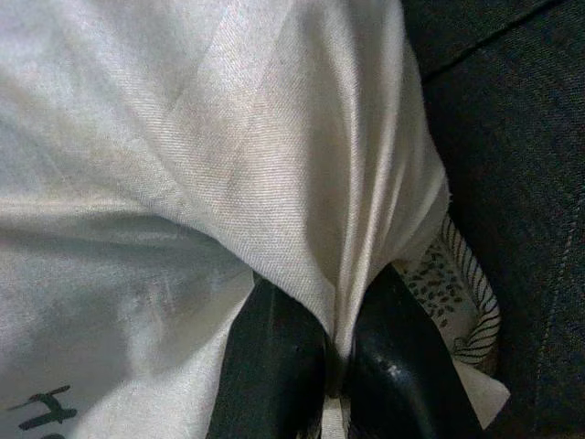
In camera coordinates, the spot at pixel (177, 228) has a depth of 85 mm.
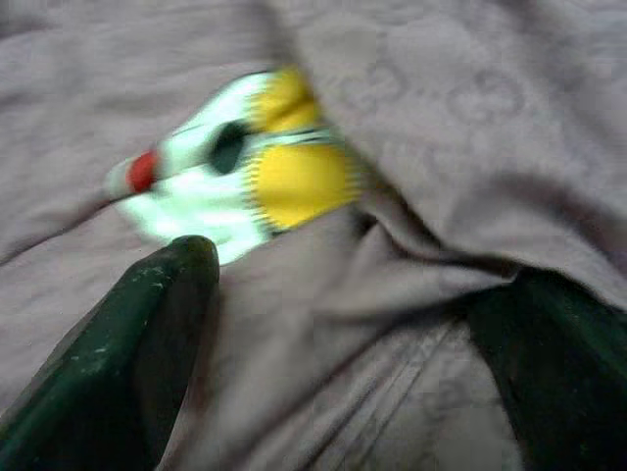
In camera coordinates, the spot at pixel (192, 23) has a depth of 190 mm.
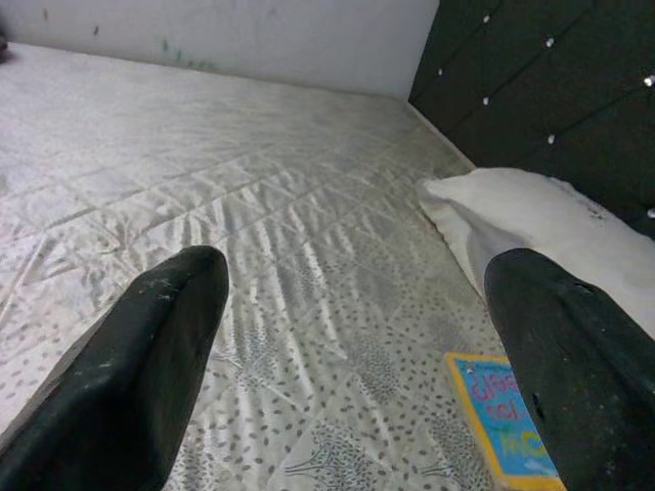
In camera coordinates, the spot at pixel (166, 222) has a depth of 685 mm.
